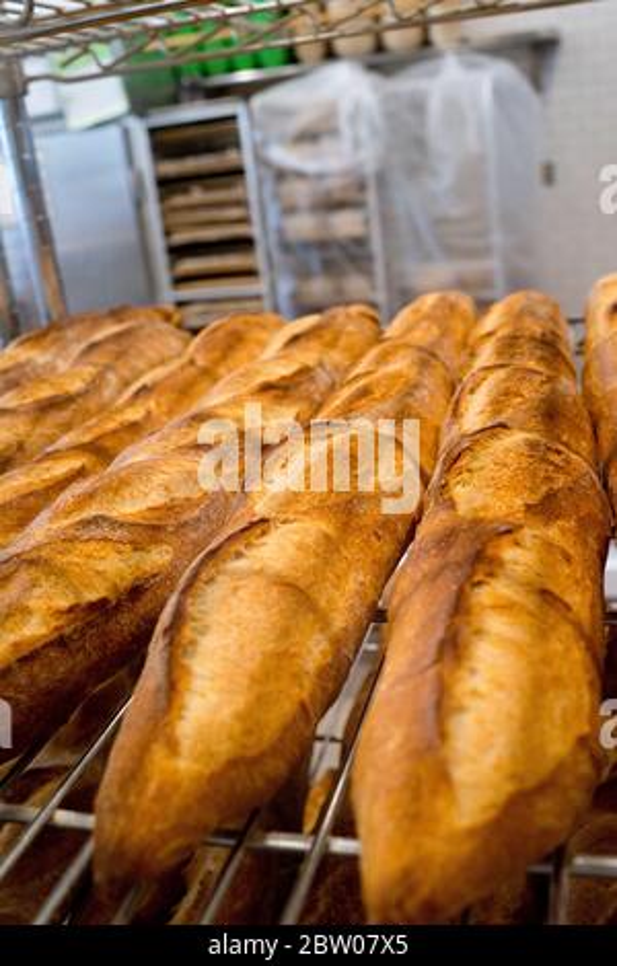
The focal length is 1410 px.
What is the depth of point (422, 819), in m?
0.532
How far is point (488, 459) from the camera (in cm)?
64.4
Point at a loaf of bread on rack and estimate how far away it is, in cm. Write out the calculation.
Location: (490, 644)
Endpoints: (441, 915), (546, 299)
Apparent span = √((546 − 441)² + (915 − 299)²) = 625 px
Real span ≈ 25.0 cm
Distance = focal length × real span / apparent span = 1410 × 25.0 / 625 = 56.4 cm
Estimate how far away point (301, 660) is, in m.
0.585
